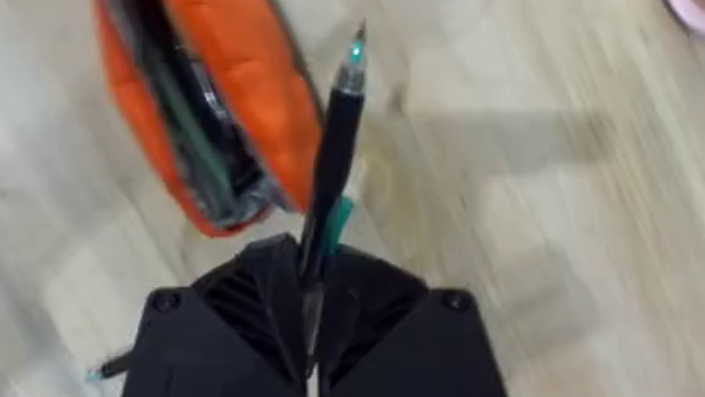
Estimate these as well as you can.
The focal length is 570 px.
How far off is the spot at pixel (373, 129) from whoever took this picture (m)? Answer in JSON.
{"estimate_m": 0.361}
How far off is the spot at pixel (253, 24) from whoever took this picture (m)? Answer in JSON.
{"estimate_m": 0.280}
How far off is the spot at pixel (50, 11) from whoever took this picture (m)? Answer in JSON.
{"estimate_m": 0.346}
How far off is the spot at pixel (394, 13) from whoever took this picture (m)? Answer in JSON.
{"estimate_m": 0.350}
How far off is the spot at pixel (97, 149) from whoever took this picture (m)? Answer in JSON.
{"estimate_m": 0.361}
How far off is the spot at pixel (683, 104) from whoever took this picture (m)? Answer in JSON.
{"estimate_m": 0.363}
